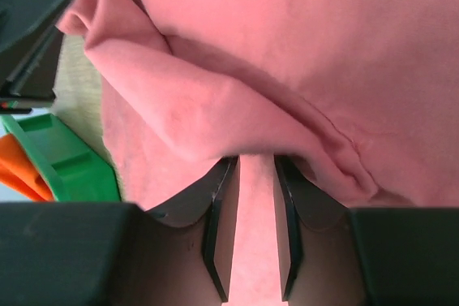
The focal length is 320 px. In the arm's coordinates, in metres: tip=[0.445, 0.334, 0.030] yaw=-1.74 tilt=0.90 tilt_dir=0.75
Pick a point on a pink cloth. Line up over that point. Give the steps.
Pink cloth: pixel (352, 49)
Going straight down, the gripper lands at: (268, 154)
Gap right in the picture ~ 0.041 m
Gap up in the picture ~ 0.056 m
Picture right, in the arm's axes = (cos(yaw), sin(yaw)) = (cos(-1.74), sin(-1.74)) = (-0.168, -0.986)
Picture up, in the arm's axes = (-sin(yaw), cos(yaw)) = (0.986, -0.168)
Move = gap right * picture right + gap up * picture up = 0.041 * (-0.168, -0.986) + 0.056 * (0.986, -0.168) = (0.048, -0.050) m
New position = tip + move = (0.445, 0.334) + (0.048, -0.050) = (0.493, 0.284) m
Length of the move = sqrt(0.048**2 + (-0.050)**2) = 0.069 m
Lined up before moving (within 0.02 m)? 0.069 >= 0.02, so no
